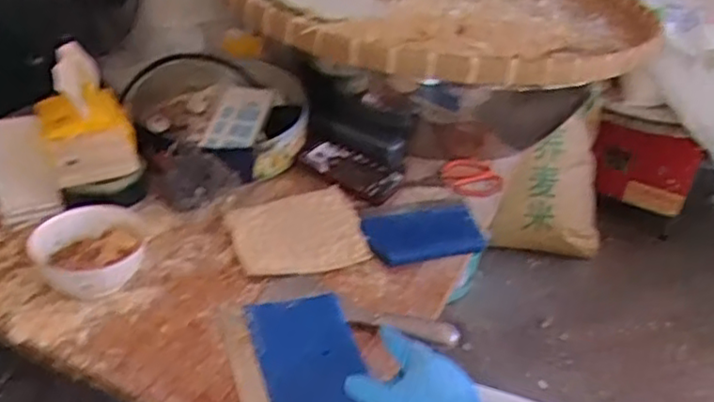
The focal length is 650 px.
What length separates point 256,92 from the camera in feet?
3.677

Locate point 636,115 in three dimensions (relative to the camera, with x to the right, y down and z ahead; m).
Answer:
(0.687, -0.211, 1.597)

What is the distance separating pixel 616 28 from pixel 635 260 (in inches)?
34.67

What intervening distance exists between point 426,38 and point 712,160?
3.211 feet

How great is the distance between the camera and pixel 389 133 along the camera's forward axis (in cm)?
101.4

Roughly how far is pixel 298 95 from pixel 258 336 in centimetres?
52.0

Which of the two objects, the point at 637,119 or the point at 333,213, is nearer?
the point at 333,213

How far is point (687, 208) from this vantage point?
1.724 metres

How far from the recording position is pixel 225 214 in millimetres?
870

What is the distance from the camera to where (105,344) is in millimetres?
667

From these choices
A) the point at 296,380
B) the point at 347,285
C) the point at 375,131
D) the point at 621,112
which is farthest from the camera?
the point at 621,112

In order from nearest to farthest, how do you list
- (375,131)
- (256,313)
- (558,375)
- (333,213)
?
(256,313) < (333,213) < (375,131) < (558,375)

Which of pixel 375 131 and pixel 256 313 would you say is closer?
pixel 256 313

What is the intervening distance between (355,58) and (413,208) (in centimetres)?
22.0

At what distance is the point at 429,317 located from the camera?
2.303 feet

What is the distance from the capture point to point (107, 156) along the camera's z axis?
82.8 cm

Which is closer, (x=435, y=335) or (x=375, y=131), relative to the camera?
(x=435, y=335)

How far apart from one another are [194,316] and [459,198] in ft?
1.383

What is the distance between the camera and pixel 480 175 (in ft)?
3.266

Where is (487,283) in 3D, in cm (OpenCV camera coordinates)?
(32.9, 20.8, 163.9)

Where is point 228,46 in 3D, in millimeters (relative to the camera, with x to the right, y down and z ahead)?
(-240, -289, 1213)

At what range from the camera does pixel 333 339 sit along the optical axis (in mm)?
667

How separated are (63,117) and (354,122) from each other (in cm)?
43.1
